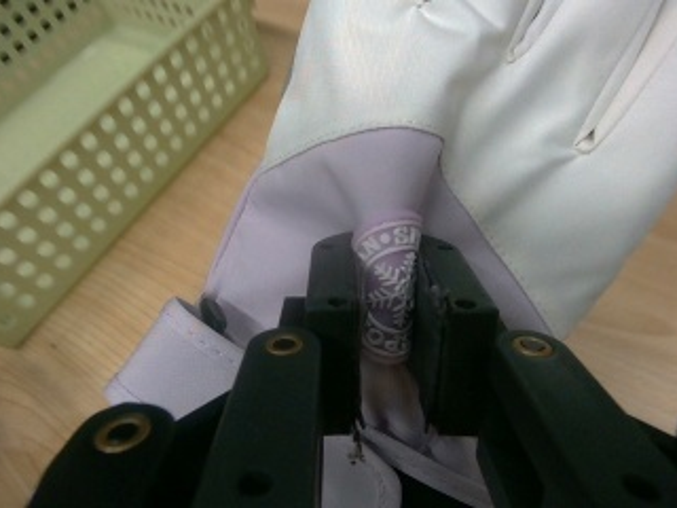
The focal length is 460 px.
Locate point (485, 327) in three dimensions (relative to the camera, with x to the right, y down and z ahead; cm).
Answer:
(2.4, 1.2, 7.5)

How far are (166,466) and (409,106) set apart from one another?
0.074 metres

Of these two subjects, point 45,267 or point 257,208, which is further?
point 45,267

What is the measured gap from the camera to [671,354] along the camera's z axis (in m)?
0.220

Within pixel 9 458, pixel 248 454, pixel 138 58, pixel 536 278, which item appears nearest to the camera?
pixel 248 454

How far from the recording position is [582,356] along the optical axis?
22.5 centimetres

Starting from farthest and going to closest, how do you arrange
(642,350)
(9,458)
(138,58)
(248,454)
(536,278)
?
(138,58)
(9,458)
(642,350)
(536,278)
(248,454)

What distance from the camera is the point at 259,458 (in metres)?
0.049

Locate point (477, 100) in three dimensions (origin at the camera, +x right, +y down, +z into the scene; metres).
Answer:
(0.030, -0.033, 0.098)

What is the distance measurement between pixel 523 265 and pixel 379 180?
4.1 centimetres

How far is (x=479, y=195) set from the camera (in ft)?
0.340

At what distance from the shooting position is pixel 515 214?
10.5 centimetres

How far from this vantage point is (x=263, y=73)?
1.181 feet

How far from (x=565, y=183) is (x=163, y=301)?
0.241 metres

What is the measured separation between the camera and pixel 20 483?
0.776 feet

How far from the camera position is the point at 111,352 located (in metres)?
0.267

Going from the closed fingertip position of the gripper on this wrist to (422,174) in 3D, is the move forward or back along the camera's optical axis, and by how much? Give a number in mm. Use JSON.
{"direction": "back", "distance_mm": 19}

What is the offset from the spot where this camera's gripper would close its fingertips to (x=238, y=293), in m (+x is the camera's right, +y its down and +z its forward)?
(-0.034, 0.004, 0.008)

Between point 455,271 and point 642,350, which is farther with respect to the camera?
point 642,350

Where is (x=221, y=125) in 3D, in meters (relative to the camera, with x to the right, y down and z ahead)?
(-0.088, -0.096, 0.344)

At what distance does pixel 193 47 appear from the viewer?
29.0 cm

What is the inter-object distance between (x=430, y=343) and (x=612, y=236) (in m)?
0.051

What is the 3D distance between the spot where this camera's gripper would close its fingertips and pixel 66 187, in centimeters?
22.0

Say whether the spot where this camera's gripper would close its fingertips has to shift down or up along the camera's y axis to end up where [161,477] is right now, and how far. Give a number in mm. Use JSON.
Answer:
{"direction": "down", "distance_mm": 19}

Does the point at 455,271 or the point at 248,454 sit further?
the point at 455,271

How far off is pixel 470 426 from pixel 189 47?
0.287 meters

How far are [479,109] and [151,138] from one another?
252 mm
